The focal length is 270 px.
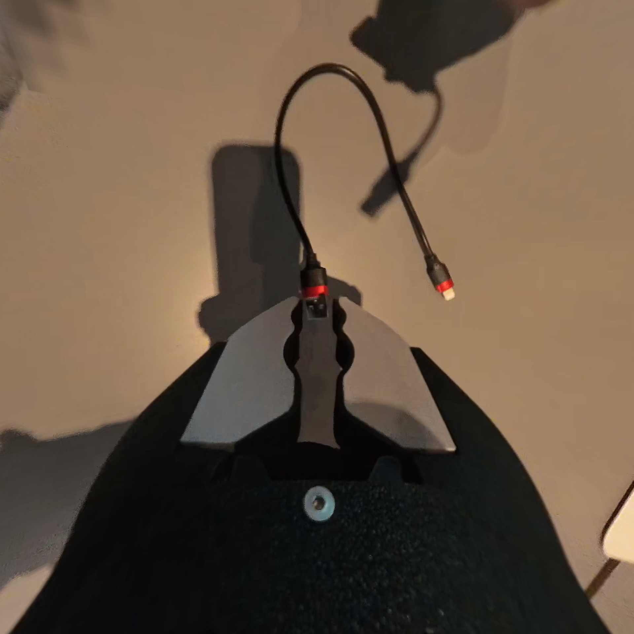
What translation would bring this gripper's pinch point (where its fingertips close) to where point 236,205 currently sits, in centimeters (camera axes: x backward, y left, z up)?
(-0.3, 4.6, 5.4)

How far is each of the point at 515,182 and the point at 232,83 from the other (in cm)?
18.2

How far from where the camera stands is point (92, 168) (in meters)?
0.132

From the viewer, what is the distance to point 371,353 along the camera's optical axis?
9.2 cm

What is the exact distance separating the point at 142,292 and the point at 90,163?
0.217 feet

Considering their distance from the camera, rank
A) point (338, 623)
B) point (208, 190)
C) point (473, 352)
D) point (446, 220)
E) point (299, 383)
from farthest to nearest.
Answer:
1. point (473, 352)
2. point (446, 220)
3. point (208, 190)
4. point (299, 383)
5. point (338, 623)

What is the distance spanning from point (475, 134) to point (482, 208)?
0.145 ft

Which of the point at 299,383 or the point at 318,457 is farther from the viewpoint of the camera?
the point at 318,457

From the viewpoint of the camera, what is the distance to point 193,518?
47mm

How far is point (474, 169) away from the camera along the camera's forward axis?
0.169m

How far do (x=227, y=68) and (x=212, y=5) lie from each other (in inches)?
1.03

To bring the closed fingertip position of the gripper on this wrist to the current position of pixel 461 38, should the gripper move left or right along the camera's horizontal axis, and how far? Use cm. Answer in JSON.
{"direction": "right", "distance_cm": 8.2}

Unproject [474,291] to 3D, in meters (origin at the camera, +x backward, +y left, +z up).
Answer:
(-0.186, -0.110, 0.018)

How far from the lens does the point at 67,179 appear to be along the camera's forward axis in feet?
0.430

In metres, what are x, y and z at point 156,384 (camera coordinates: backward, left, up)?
(-0.158, 0.095, -0.040)

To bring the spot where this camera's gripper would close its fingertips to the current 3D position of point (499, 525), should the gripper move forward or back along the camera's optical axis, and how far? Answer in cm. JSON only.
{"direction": "back", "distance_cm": 9.3}

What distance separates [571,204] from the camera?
0.187m

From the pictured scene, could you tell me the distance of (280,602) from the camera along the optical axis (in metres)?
0.039

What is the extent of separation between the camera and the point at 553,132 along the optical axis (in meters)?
0.174

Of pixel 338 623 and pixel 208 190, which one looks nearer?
pixel 338 623

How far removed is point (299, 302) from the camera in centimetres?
12.1

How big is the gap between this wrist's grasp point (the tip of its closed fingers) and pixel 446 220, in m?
0.103

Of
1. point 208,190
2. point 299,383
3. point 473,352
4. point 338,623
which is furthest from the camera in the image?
point 473,352

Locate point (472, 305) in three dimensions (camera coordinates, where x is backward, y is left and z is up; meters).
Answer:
(-0.188, -0.110, 0.008)

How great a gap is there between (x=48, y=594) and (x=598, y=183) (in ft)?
1.027

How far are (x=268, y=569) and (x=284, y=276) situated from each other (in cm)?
13.5

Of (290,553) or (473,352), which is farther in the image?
(473,352)
